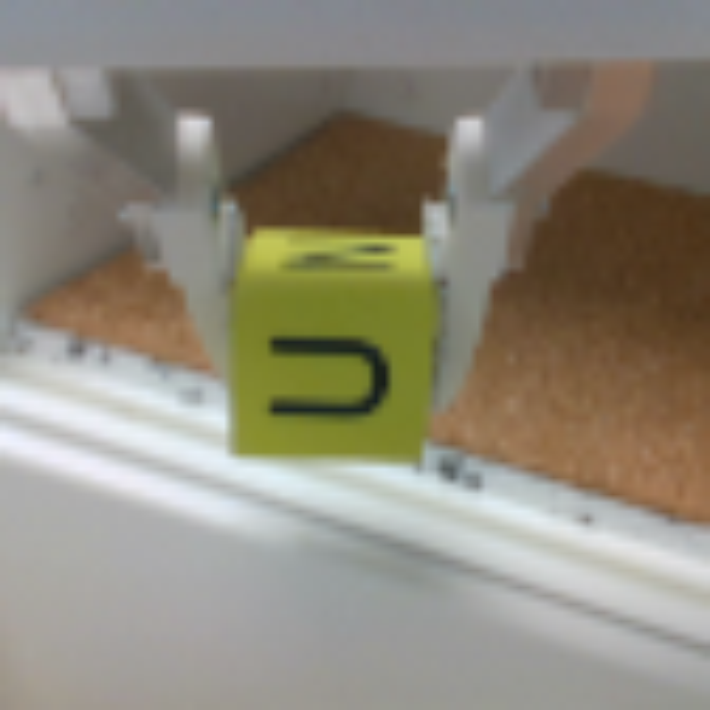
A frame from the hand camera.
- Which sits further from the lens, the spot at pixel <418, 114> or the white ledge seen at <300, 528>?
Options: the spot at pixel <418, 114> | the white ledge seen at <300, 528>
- the spot at pixel <418, 114>
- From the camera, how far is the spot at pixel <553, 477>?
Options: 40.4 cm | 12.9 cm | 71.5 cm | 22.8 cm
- 22.8 cm
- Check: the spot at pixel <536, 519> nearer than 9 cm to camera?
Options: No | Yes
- No
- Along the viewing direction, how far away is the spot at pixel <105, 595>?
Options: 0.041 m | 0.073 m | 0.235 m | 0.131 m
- 0.235 m
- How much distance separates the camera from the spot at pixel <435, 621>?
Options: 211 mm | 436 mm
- 211 mm
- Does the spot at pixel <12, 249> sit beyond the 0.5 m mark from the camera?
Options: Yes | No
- No
